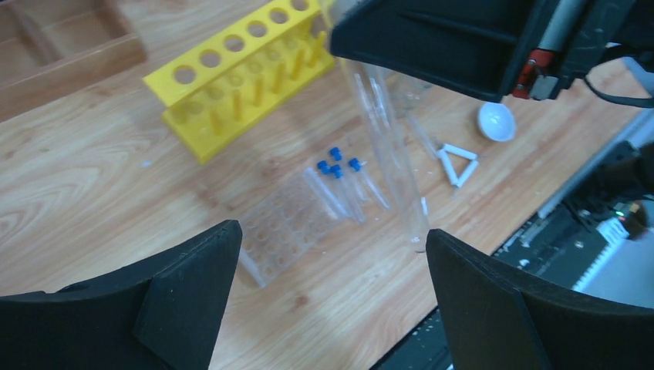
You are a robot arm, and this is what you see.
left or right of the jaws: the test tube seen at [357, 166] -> right
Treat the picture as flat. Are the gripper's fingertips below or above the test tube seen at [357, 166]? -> below
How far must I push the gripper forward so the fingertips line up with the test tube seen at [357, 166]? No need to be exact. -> ~0.23 m
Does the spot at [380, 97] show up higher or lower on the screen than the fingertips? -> higher
